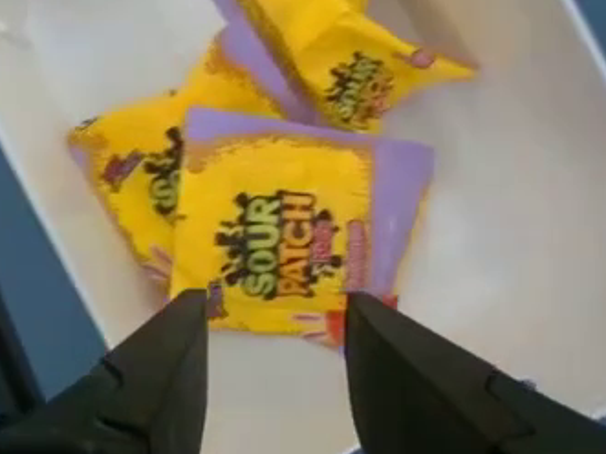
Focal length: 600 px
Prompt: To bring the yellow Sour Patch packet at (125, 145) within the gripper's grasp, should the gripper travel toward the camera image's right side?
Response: No

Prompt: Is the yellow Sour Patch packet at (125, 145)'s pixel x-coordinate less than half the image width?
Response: Yes

